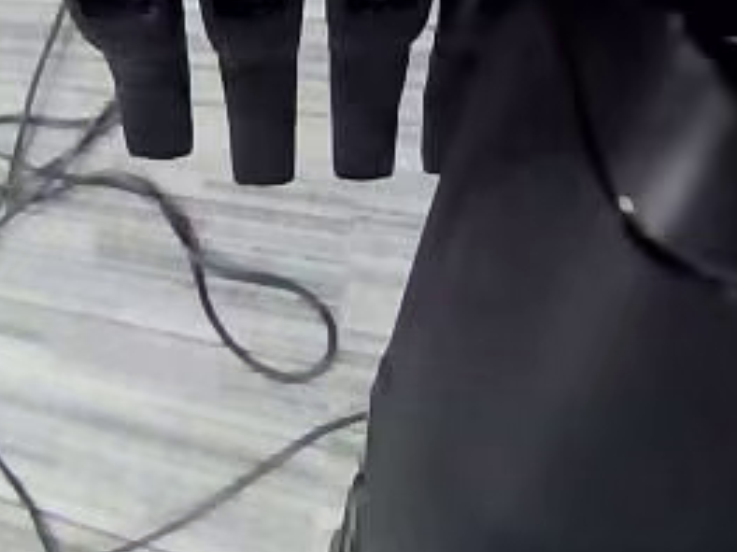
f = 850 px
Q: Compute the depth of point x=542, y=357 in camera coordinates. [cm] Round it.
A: About 7 centimeters from the camera.
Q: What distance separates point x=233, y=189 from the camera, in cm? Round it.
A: 70 centimeters, roughly.
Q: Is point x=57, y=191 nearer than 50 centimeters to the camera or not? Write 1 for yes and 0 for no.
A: 0
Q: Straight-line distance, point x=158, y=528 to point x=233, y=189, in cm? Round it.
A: Roughly 31 centimeters.
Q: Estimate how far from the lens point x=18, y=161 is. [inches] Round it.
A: 30 inches.
